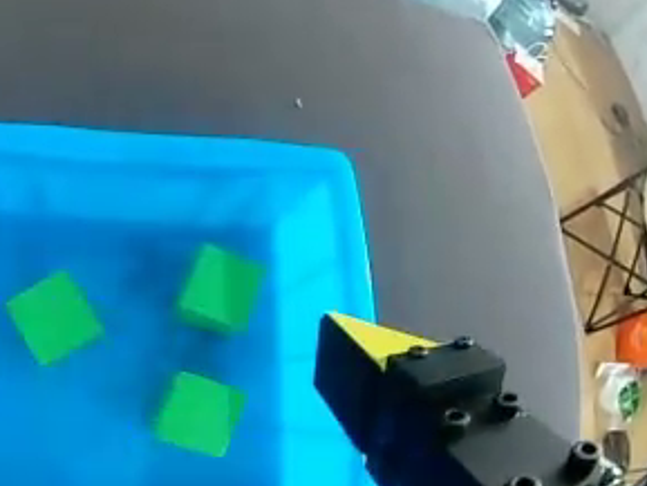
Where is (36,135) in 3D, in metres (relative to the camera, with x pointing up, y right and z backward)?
(0.036, -0.099, -0.140)

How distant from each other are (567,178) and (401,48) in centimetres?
140.6

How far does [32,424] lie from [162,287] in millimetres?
88

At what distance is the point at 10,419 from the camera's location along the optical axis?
16.4 centimetres

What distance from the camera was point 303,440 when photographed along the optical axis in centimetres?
19.7

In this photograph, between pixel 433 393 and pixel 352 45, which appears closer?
pixel 433 393

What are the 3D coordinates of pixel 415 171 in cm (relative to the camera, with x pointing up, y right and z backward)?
(4.3, 6.0, -30.1)

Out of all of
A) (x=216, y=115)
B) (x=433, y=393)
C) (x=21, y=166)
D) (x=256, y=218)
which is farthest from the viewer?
(x=216, y=115)

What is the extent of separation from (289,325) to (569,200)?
59.85 inches

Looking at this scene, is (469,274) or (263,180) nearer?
(263,180)

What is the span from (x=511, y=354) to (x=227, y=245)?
0.202 meters

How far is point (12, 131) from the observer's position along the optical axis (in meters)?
0.136

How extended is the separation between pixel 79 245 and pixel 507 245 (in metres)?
0.270

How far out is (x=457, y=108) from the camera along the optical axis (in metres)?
0.341

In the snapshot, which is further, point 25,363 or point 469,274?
point 469,274

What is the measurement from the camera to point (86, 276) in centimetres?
19.6

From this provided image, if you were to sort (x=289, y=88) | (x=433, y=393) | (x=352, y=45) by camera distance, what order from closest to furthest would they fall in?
(x=433, y=393) < (x=289, y=88) < (x=352, y=45)

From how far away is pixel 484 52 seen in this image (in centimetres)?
38.5

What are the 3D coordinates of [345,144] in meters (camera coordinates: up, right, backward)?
(0.059, 0.015, -0.285)

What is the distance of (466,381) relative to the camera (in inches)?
3.26

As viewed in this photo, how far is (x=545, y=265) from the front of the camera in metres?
0.330

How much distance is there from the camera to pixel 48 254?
190 millimetres

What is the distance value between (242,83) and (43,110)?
0.389 feet
